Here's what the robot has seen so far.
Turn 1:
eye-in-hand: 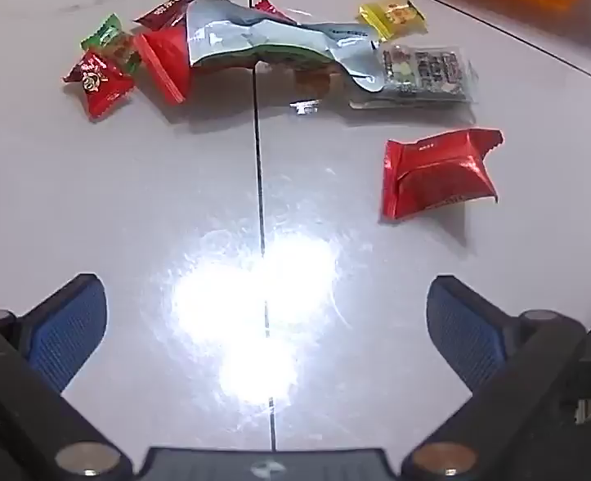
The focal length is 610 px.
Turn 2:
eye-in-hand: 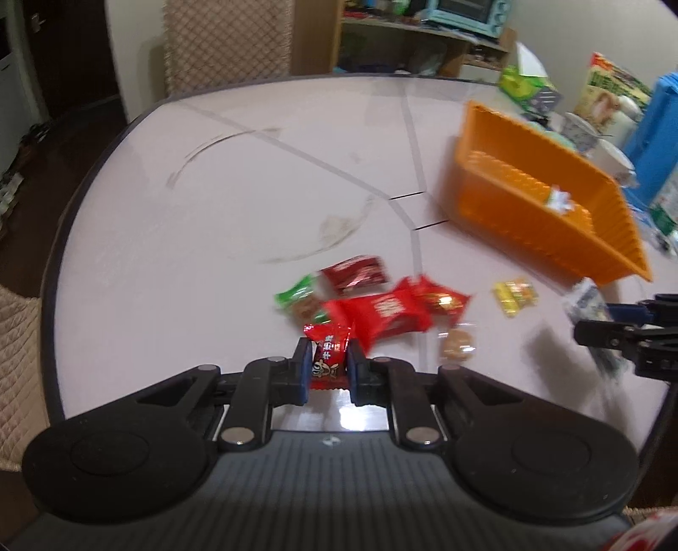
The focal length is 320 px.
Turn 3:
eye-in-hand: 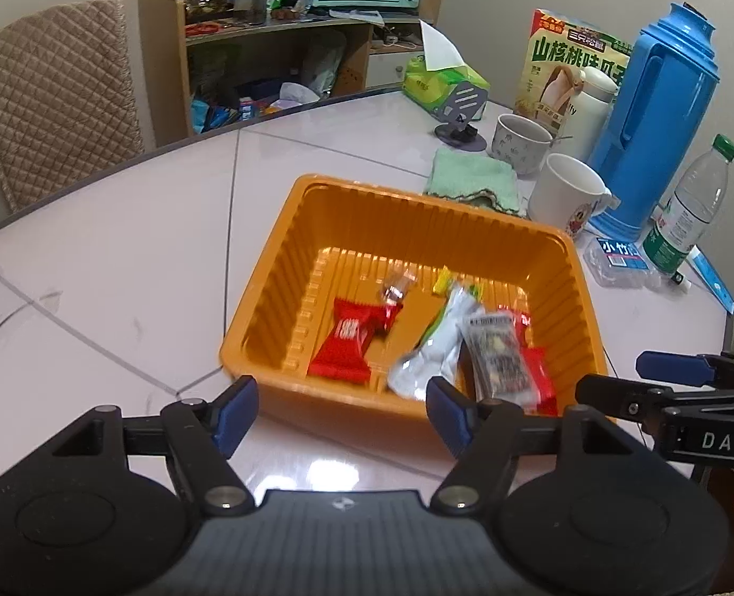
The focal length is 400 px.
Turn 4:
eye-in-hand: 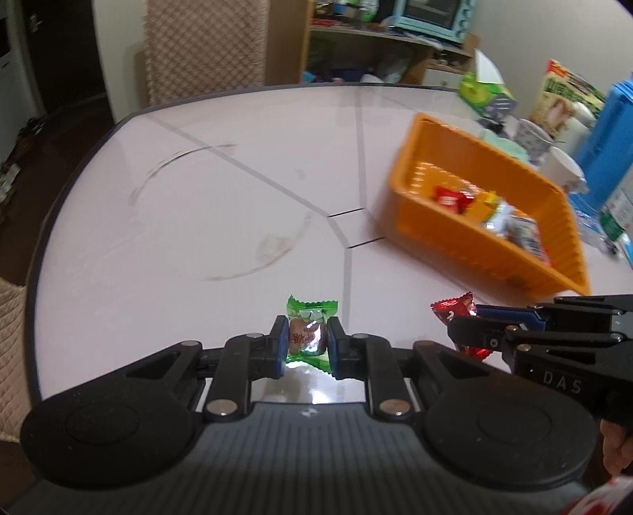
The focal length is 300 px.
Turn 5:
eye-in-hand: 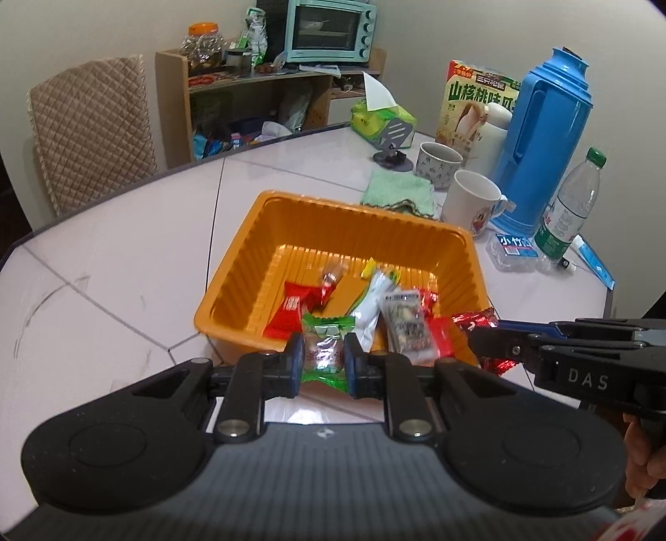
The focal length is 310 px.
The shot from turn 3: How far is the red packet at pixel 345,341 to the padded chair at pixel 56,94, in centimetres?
98.0 cm
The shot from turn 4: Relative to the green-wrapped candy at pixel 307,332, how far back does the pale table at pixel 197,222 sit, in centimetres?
14.6 cm
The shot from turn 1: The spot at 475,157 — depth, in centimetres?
30.2 cm
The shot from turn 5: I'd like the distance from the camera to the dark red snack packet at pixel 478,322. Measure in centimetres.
18.3 cm
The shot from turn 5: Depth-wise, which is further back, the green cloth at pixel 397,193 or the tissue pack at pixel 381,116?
the tissue pack
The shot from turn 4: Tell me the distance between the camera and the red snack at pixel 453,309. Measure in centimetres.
17.4 cm
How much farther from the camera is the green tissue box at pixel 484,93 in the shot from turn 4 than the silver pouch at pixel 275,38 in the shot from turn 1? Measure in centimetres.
24.1 cm
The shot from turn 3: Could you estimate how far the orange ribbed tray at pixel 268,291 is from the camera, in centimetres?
26.9 cm
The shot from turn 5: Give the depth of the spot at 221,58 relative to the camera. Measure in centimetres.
92.4 cm
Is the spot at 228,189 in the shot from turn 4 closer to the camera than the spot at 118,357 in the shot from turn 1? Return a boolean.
false
